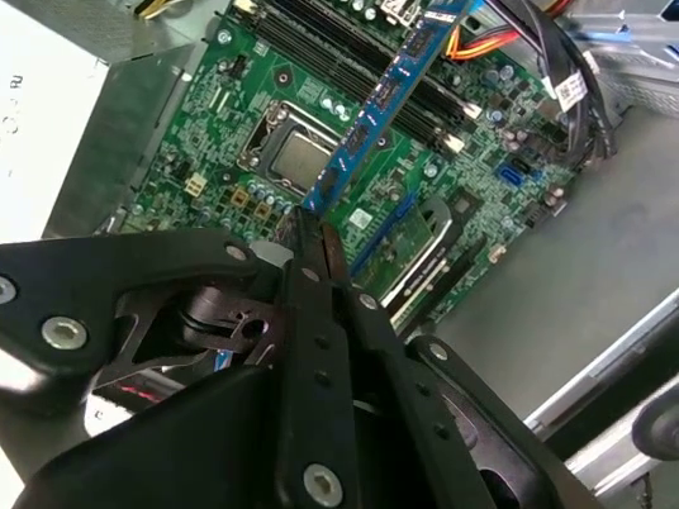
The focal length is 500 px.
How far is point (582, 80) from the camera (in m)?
0.244
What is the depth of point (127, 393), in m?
0.247
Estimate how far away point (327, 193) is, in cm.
17.6
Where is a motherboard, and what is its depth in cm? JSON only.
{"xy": [457, 177], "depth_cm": 33.5}
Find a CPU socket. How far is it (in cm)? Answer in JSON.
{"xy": [289, 148], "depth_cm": 33.0}
